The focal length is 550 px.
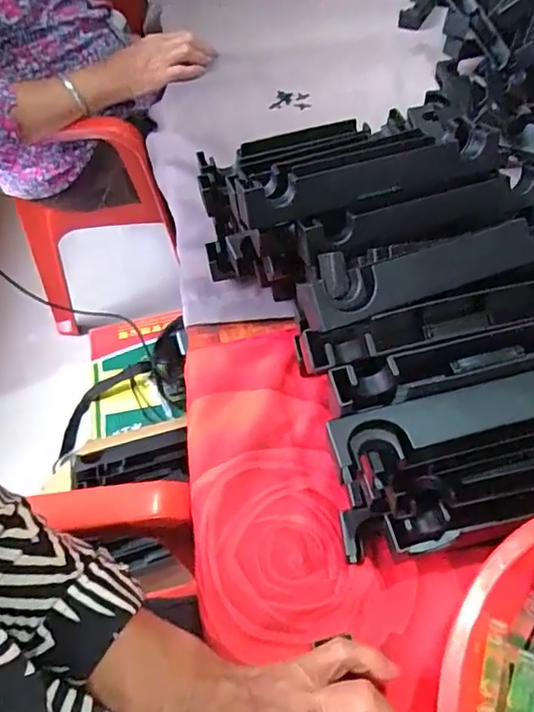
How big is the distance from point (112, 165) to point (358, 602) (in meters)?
0.720

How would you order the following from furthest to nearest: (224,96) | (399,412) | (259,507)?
(224,96) > (259,507) > (399,412)

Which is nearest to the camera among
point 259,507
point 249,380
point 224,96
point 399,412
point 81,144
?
point 399,412

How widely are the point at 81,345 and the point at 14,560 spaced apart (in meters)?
0.950

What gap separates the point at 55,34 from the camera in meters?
0.774

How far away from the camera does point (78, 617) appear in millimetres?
332

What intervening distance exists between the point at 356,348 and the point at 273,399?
0.134 m

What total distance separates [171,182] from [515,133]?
1.270ft

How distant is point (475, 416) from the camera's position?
301mm

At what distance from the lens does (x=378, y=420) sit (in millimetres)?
305

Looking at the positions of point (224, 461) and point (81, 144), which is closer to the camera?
point (224, 461)

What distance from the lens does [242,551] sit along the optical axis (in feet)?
1.294

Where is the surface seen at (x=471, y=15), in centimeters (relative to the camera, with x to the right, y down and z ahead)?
(25.6, -42.6, 65.0)

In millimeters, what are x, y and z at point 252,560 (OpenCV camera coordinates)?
(-10, 139, 390)

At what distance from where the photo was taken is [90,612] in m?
0.334

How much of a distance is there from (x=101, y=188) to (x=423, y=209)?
2.131 feet

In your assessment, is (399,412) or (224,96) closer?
(399,412)

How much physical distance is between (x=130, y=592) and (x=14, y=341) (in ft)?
3.485

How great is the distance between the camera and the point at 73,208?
91.7 centimetres

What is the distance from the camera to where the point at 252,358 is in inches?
18.55

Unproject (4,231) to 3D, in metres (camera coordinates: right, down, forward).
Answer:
(-0.633, -0.303, 1.332)

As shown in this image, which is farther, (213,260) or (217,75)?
(217,75)

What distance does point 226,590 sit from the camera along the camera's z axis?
15.04 inches
